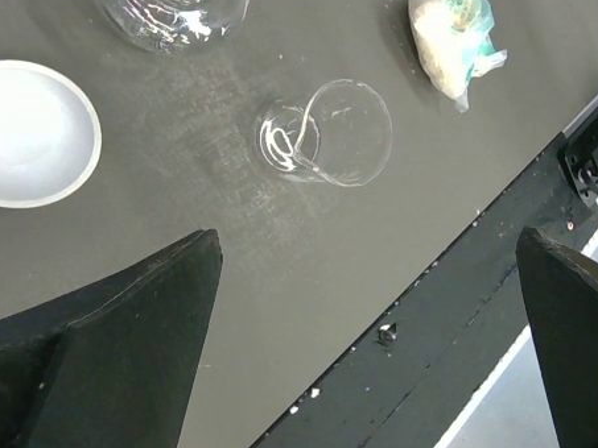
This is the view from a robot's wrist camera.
* **fingers to the white dish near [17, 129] forward along the gripper's pointing direction:** 8.1 cm
* **L/R of the white dish w.r.t. gripper:** left
